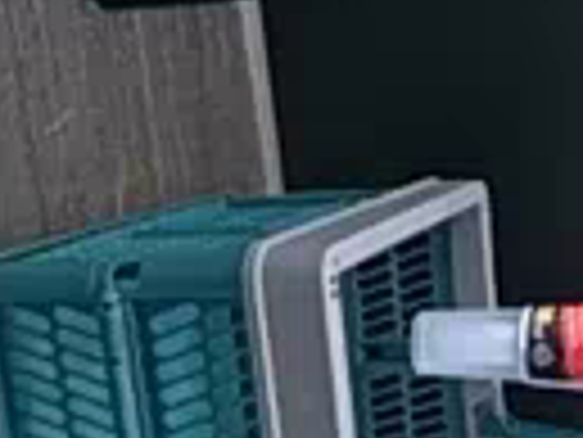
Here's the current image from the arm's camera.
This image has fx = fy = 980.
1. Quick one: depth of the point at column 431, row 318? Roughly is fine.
45 cm.
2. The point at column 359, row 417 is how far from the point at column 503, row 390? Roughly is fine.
8 cm.
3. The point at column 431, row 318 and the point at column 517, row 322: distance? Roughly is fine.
4 cm.
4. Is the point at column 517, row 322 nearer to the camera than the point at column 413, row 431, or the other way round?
The point at column 517, row 322.
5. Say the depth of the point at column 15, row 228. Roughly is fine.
43 cm.
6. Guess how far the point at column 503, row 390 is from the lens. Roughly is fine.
54 cm.
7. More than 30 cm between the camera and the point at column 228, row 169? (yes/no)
Yes.
